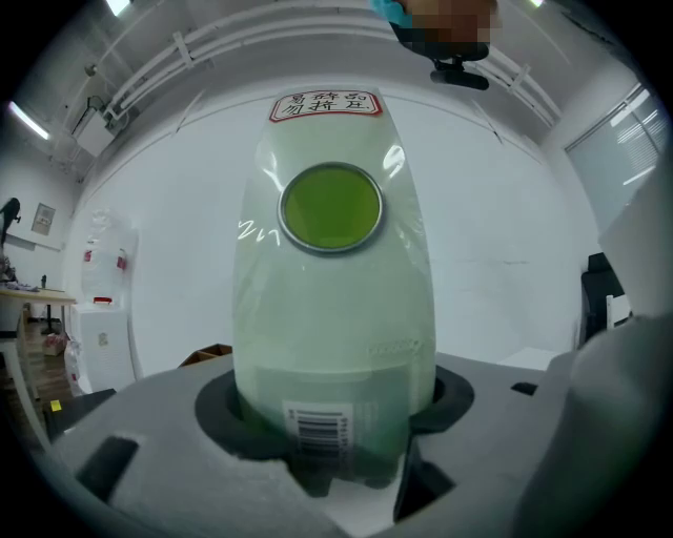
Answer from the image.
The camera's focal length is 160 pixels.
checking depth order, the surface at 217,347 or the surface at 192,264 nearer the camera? surface at 217,347
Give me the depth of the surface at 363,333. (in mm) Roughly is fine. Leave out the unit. 61
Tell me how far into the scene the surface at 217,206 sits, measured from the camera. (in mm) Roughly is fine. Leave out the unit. 522
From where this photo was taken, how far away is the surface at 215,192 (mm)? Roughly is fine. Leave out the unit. 532
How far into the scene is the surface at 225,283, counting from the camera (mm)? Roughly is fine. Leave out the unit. 479
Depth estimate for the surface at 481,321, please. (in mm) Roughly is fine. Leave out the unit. 479
